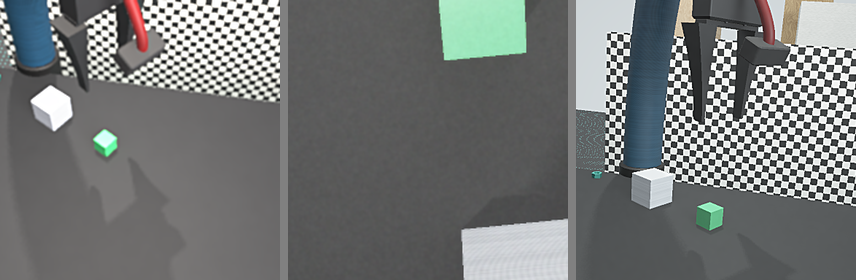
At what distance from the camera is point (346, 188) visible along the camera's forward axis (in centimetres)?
26.4

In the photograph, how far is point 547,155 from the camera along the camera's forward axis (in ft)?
0.841

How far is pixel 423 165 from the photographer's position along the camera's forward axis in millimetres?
259

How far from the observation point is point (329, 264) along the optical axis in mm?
280

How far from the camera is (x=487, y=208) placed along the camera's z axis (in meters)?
0.267

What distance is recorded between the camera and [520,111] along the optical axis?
24.8cm

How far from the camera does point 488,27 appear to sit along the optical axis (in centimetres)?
20.8

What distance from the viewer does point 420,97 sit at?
247 mm

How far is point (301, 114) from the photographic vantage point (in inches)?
9.87
